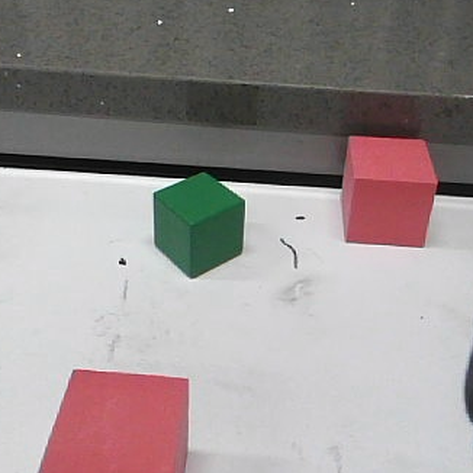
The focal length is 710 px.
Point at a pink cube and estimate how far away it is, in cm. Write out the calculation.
Pixel: (389, 177)
Endpoints: (385, 243), (393, 138)
Size in the image = sqrt((393 - 385)**2 + (243 - 138)**2) = 105 px
True size ~ 8.0 cm
Distance = focal length * true size / size in the image = 710 * 8.0 / 105 = 54.1 cm
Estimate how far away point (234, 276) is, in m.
0.504
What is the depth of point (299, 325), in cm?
46.6
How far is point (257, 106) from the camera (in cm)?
56.5
